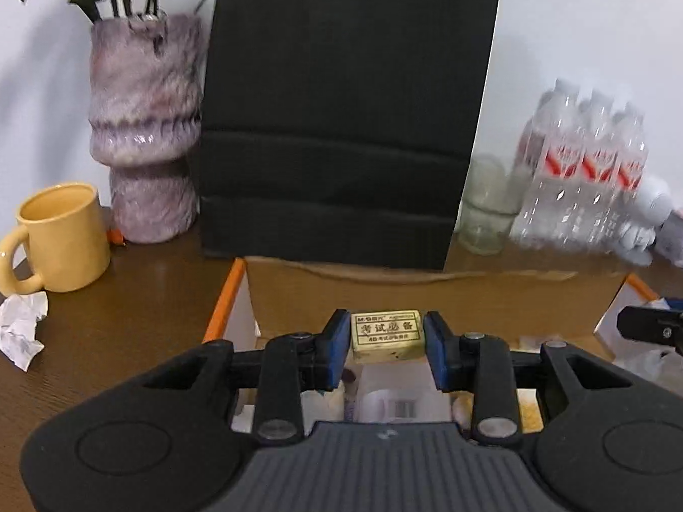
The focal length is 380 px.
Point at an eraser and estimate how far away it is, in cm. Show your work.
Location: (387, 337)
Edge pixels: (386, 311), (389, 361)
Size in pixels = sqrt((389 - 386)**2 + (361 - 311)**2) = 50 px
True size ~ 1.8 cm
Distance = focal length * true size / size in pixels = 380 * 1.8 / 50 = 13.7 cm
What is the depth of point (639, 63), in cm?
42.8
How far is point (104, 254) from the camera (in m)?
0.296
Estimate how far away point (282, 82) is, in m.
0.305
